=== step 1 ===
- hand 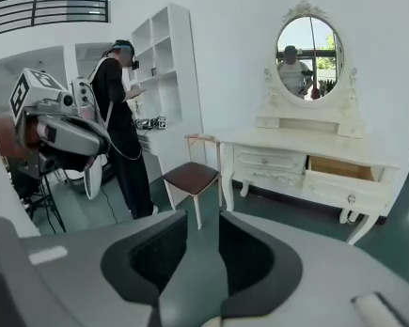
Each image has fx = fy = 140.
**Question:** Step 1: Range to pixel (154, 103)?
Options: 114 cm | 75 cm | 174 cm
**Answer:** 174 cm

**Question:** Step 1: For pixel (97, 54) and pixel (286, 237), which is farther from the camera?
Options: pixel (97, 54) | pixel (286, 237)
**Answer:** pixel (97, 54)

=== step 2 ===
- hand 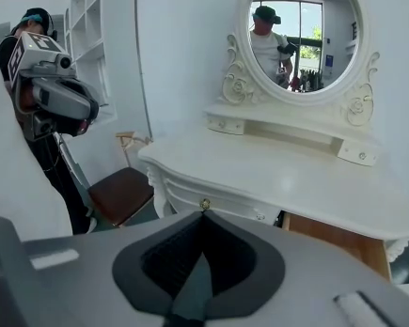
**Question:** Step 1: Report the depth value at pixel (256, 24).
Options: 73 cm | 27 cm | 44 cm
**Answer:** 73 cm

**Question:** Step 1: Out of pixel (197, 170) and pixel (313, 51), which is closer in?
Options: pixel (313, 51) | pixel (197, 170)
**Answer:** pixel (313, 51)

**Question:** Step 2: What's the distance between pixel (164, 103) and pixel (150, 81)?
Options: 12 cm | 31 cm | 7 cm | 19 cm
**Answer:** 19 cm

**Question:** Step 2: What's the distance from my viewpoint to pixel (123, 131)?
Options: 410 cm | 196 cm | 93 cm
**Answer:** 93 cm

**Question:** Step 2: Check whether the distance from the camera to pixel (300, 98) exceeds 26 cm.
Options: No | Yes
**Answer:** Yes

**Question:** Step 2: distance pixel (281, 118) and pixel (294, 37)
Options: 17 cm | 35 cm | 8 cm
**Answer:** 35 cm

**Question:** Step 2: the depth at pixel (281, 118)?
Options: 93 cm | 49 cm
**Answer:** 49 cm

